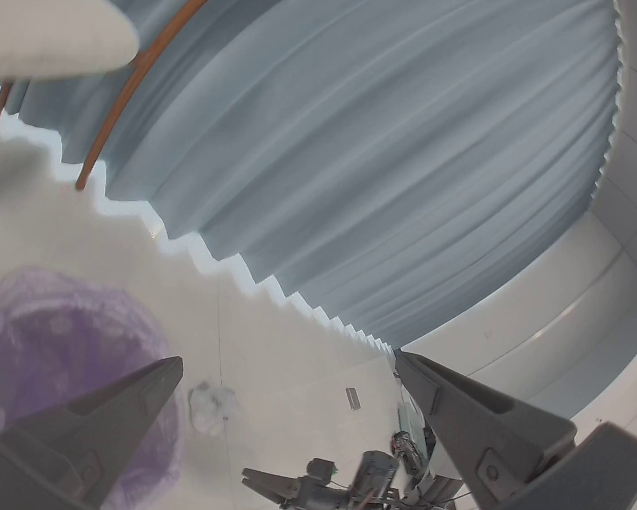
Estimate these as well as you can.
Operator: Could you estimate how far the spot at [319, 452] is from the camera (metres)? No need to be exact. Answer in a sentence.
Robot: In this image, the depth of the spot at [319, 452] is roughly 0.67 meters.
Operator: If you measured from the camera, would the spot at [263, 101] or the spot at [261, 363] be closer? Answer in a sentence.
Robot: Looking at the spot at [263, 101] and the spot at [261, 363], what sits nearer the lens is the spot at [263, 101].
Operator: Along the viewing direction, how far away is the spot at [450, 186] (metres)? No need to be exact. Answer in a sentence.
Robot: The camera is separated from the spot at [450, 186] by 0.81 meters.
Operator: How far away from the viewer does the spot at [375, 75] sit (metres)? No need to be exact. Answer in a sentence.
Robot: The spot at [375, 75] sits 0.51 meters from the camera.
Operator: If I drew a straight line from the spot at [261, 363] to the spot at [392, 387], how long would it be (metres)? No need to be exact. Answer in a sentence.
Robot: distance from the spot at [261, 363] to the spot at [392, 387] is roughly 1.55 meters
Operator: What's the z-distance of the spot at [404, 297] from the camera (metres)? No need to be exact. Answer in a sentence.
Robot: Along the camera's viewing axis, the spot at [404, 297] is 1.43 meters out.
Operator: Is the spot at [392, 387] nearer than 2.9 meters to the camera or not? Yes or no?
Robot: yes
